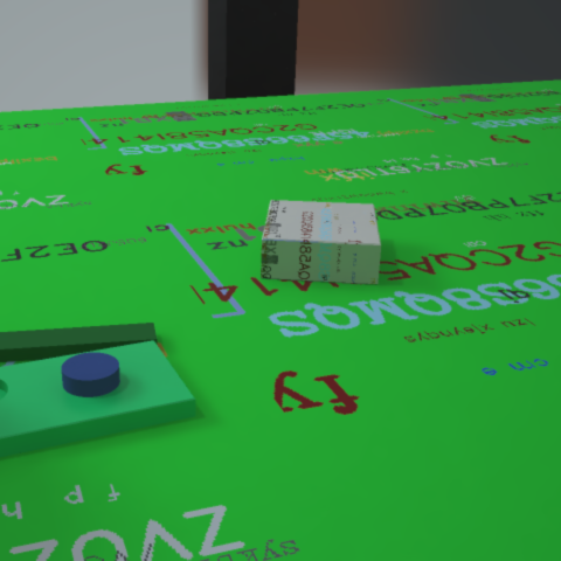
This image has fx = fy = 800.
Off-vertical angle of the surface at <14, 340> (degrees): 90
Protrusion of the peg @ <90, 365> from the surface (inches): 0.3
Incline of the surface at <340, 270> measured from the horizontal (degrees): 90
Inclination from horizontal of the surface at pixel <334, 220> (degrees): 0
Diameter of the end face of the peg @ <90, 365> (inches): 0.9
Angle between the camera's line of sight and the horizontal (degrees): 23
